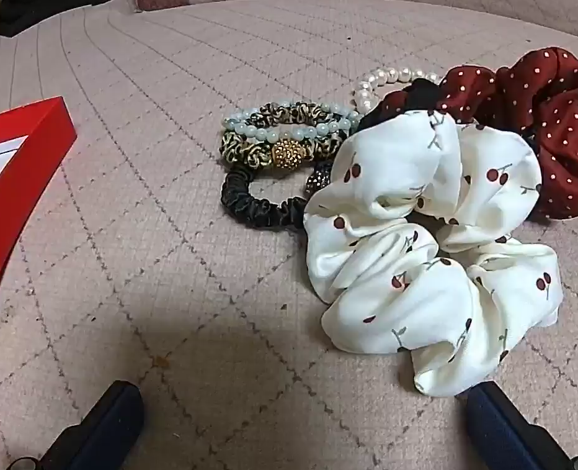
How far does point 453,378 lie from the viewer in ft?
0.294

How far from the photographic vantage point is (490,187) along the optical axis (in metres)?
0.096

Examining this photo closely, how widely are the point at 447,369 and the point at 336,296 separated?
41 mm

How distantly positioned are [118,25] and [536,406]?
51.7 centimetres

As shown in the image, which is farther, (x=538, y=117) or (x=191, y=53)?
(x=191, y=53)

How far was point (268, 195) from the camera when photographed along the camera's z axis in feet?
0.516

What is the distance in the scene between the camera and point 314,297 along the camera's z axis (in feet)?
0.407

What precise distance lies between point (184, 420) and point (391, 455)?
59 millimetres

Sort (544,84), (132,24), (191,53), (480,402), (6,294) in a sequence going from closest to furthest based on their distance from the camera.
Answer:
1. (480,402)
2. (544,84)
3. (6,294)
4. (191,53)
5. (132,24)

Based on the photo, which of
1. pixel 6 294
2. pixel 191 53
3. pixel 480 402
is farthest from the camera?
pixel 191 53

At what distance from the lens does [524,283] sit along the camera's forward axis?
0.288 ft

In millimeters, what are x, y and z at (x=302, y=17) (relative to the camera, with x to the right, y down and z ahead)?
(10, -201, 310)

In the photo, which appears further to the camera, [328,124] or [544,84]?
[328,124]

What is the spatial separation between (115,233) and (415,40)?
0.844 feet

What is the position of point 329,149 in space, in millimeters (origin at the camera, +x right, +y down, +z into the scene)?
(17, -37, 160)

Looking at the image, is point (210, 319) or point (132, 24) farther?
point (132, 24)

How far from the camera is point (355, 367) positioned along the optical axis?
4.20 inches

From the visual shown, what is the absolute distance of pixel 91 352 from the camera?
4.46 inches

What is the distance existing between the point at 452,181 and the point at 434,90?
0.057 metres

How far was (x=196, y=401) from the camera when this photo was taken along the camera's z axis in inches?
4.02

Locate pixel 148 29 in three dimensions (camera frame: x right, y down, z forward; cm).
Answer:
(-14.8, -21.9, 34.1)

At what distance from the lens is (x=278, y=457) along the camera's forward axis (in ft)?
0.296

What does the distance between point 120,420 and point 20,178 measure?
134 millimetres
